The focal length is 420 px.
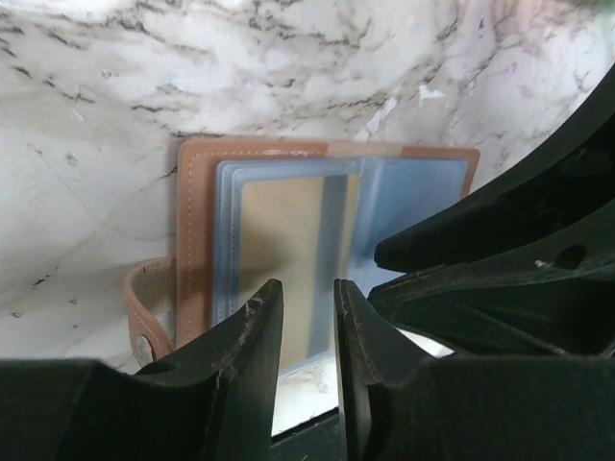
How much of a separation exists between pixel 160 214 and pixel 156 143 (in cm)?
2.4

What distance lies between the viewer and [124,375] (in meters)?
0.042

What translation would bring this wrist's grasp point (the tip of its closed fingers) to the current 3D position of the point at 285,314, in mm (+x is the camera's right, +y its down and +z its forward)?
(-10, 15, 28)

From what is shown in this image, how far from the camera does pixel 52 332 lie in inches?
5.37

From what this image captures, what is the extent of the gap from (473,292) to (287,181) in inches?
3.13

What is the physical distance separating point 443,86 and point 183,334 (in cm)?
15.9

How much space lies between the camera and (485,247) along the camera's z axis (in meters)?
0.168

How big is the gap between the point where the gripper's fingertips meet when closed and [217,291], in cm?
3.6

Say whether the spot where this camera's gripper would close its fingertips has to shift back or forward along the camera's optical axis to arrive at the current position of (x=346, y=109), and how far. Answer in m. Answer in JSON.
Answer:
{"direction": "forward", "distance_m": 0.020}

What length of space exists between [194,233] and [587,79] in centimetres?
27.9

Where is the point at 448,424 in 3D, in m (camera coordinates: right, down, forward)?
(0.011, 0.016, 0.033)

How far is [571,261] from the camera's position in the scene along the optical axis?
4.64 inches

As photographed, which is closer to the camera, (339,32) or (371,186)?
(339,32)

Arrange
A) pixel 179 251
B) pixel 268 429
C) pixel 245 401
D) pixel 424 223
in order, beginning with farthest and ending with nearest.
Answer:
1. pixel 424 223
2. pixel 179 251
3. pixel 268 429
4. pixel 245 401

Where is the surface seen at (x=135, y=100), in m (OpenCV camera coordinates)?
(-0.051, -0.039, 0.126)

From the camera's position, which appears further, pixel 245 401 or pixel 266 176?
pixel 266 176

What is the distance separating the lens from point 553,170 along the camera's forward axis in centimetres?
14.2

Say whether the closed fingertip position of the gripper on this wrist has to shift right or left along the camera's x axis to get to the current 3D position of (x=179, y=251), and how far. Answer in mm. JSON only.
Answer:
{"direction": "left", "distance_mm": 46}

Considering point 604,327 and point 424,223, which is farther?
point 424,223

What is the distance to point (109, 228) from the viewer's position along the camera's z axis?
0.442ft

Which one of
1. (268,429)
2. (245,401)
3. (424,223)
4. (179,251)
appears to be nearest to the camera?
(245,401)

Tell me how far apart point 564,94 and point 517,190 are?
6.22 inches

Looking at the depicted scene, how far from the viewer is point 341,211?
17.9 centimetres

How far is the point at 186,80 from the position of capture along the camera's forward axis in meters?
0.132

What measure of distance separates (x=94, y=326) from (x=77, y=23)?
9.3cm

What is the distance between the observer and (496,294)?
0.473 ft

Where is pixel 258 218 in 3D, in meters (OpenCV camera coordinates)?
(-0.018, -0.004, 0.156)
